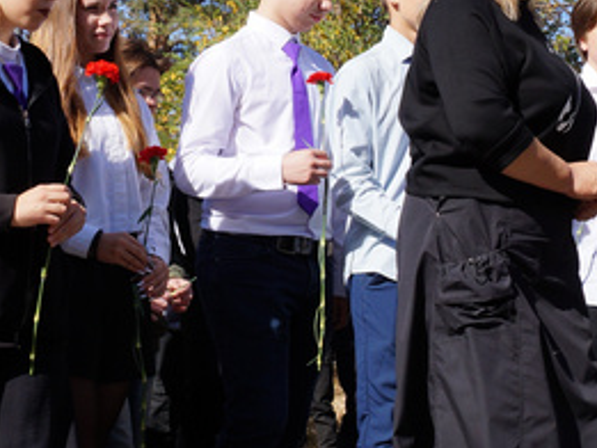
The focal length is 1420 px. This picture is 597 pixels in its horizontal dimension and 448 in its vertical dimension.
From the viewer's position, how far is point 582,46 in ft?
20.7

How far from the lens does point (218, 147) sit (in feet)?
16.4

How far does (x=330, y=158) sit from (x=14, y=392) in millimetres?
1346

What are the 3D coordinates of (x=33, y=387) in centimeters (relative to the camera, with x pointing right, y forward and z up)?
(-71, 396, -44)

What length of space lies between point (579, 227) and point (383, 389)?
159 cm

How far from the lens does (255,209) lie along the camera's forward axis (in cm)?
489

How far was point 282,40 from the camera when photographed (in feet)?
16.9

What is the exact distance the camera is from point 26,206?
3.81m

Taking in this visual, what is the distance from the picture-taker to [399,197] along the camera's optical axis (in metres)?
5.11

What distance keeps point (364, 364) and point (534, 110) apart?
1416 millimetres

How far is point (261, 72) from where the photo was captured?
5101 mm

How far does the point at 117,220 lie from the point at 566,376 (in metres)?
1.66

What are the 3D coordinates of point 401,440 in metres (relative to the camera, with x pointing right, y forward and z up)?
(0.30, 4.13, -0.63)

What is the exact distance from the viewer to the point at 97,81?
16.3ft

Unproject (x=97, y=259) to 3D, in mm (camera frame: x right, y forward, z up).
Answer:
(-618, 4565, -113)

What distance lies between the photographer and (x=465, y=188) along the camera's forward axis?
13.0 feet

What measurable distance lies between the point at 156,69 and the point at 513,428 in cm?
304
